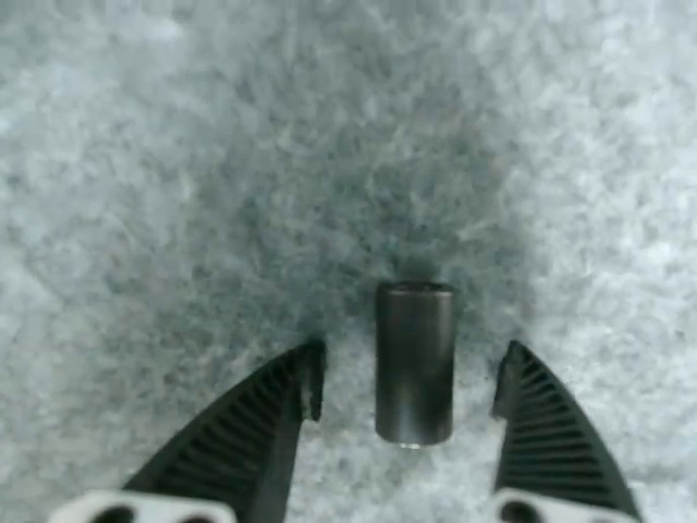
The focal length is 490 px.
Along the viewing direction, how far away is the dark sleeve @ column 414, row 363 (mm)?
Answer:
Roughly 118 millimetres from the viewpoint.
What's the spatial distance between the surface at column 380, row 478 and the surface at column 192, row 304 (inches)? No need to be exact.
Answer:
Just about 3 inches.
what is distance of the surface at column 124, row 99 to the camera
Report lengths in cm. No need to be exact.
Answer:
12 centimetres or so.
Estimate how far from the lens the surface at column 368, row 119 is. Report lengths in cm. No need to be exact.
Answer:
Roughly 12 centimetres from the viewpoint.
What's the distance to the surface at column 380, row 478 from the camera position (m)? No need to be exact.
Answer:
0.15 metres.
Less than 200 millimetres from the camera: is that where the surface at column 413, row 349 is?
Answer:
yep
